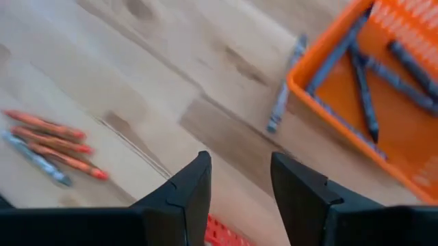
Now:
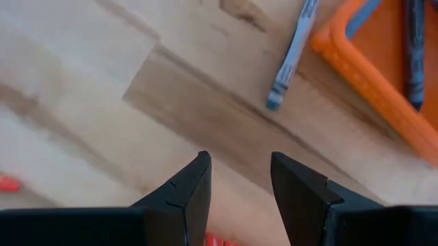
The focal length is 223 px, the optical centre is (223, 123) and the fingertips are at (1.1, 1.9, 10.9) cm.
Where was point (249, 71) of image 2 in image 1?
[256, 108]
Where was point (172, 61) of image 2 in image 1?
[209, 102]
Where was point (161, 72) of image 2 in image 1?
[202, 108]
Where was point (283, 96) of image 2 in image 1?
[278, 124]
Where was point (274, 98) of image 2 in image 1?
[272, 125]
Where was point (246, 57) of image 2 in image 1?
[254, 100]
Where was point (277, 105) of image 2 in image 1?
[274, 130]
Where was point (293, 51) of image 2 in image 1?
[283, 95]
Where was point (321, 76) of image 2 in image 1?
[303, 112]
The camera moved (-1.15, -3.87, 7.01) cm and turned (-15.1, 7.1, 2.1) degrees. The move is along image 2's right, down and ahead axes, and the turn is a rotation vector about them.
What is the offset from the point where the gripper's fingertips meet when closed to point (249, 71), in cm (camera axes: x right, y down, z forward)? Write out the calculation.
Same point in image 1: (256, 108)
Lens distortion: small
With the camera's turn undone = (256, 108) rotated by (15.1, -7.1, -2.1) degrees = (227, 46)
Disparity in y = 46 - 71 = -25 px
Pixels from centre = 46 - 123 = -77 px
Depth = (focal length * move down - pixels from centre * move ahead) / disparity = (223 * (-3.87) - (-77) * 7.01) / (-25) = (-863.01 - (-539.77)) / (-25) = -323.24 / (-25) = 12.9 cm
Right of the camera = (x - centre x) * depth / focal length = (249 - 223) * 12.9 / 223 = 1.5 cm
Down from the camera = (y - centre y) * depth / focal length = (71 - 123) * 12.9 / 223 = -3.0 cm
Offset = (right, down, depth) - fingertips = (1.5, -3.0, 12.9) - (1.1, 1.9, 10.9) = (0.4, -4.9, 2.0) cm
Between the fingers? no
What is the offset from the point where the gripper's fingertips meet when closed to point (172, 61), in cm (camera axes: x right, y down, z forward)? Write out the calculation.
Same point in image 1: (209, 102)
Lens distortion: small
With the camera's turn undone = (209, 102) rotated by (15.1, -7.1, -2.1) degrees = (177, 40)
Disparity in y = 40 - 61 = -21 px
Pixels from centre = 40 - 123 = -83 px
Depth = (focal length * move down - pixels from centre * move ahead) / disparity = (223 * (-3.87) - (-83) * 7.01) / (-21) = (-863.01 - (-581.83)) / (-21) = -281.18 / (-21) = 13.4 cm
Right of the camera = (x - centre x) * depth / focal length = (172 - 223) * 13.4 / 223 = -3.1 cm
Down from the camera = (y - centre y) * depth / focal length = (61 - 123) * 13.4 / 223 = -3.7 cm
Offset = (right, down, depth) - fingertips = (-3.1, -3.7, 13.4) - (1.1, 1.9, 10.9) = (-4.2, -5.6, 2.5) cm
Between the fingers? no
